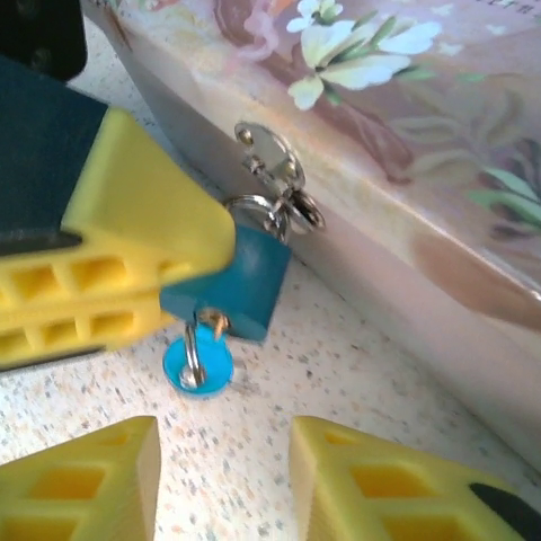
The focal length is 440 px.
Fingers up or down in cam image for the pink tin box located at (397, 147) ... up
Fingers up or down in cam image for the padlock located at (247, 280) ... up
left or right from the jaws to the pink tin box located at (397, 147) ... right
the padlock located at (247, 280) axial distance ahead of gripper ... 1.7 centimeters
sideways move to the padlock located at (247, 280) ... 0.5 centimeters to the right
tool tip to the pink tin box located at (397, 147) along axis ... 1.6 centimeters
